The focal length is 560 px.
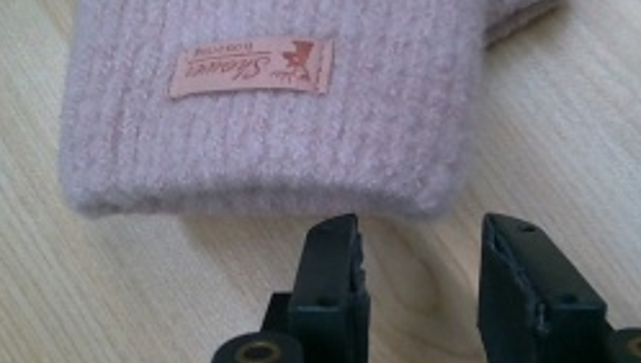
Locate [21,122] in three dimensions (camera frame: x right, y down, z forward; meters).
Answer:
(-0.076, -0.015, 0.152)

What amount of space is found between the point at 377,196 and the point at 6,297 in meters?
0.100

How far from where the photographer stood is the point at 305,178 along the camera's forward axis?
0.100 m

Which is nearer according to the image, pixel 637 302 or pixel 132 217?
pixel 637 302

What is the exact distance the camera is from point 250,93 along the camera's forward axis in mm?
104

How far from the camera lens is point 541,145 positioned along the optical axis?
0.410 ft

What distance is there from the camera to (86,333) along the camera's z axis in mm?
137

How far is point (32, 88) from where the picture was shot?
15.3 cm

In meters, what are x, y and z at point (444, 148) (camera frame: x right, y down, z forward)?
(0.023, -0.006, 0.101)

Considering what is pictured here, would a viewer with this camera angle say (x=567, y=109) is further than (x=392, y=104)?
Yes

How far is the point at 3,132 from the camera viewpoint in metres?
0.152

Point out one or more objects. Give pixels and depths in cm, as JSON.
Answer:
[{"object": "pink cuff", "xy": [271, 93], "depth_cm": 10.4}]

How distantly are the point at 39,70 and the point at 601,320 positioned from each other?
0.478ft

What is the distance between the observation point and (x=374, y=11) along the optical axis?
106mm

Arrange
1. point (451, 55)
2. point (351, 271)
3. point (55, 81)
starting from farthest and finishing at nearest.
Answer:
1. point (55, 81)
2. point (451, 55)
3. point (351, 271)

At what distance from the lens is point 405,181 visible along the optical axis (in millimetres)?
99

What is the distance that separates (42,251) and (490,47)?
12.0 centimetres

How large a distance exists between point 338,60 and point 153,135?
37mm
